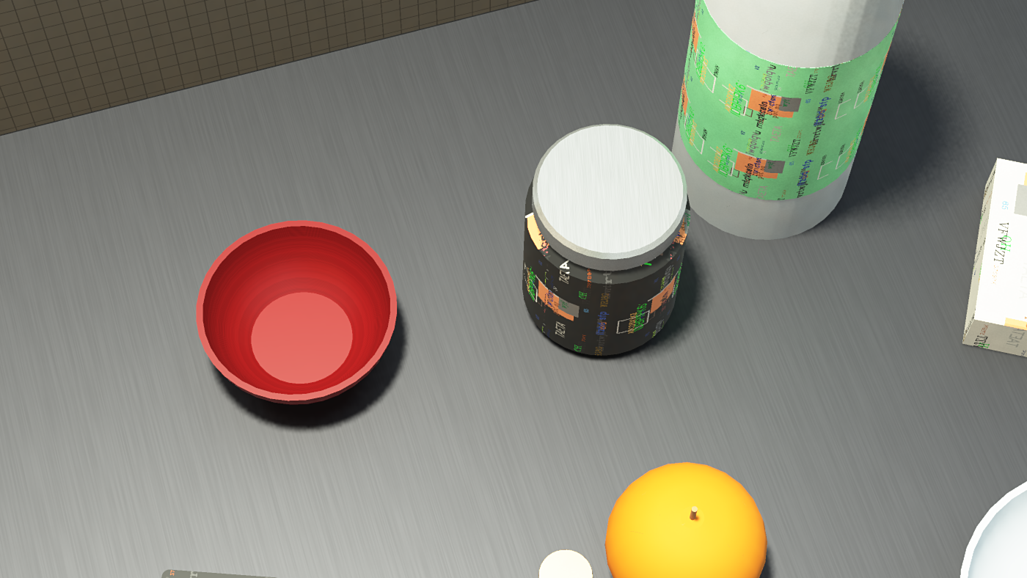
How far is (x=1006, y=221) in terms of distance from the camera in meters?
1.00

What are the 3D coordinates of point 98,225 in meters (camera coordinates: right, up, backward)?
(-0.202, 0.031, -1.022)

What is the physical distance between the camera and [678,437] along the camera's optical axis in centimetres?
97.7

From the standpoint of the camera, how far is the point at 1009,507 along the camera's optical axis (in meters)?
0.92

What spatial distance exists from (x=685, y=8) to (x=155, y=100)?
10.83 inches

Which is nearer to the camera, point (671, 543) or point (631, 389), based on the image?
point (671, 543)

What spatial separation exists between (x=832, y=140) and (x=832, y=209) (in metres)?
0.09

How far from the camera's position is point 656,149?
92.9 cm

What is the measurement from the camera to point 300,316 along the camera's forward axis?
1.00 m

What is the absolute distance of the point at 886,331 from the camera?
3.289 feet

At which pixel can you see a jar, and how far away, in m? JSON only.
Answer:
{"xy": [604, 239], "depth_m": 0.908}

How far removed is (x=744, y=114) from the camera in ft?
3.05

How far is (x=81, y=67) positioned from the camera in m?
1.42

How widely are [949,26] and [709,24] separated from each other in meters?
0.23

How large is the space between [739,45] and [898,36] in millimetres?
216

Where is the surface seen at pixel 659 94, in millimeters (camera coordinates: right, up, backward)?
(74, 98, -1060)

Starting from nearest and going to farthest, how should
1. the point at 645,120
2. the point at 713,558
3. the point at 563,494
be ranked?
the point at 713,558 < the point at 563,494 < the point at 645,120

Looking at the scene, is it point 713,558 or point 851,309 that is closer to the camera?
point 713,558
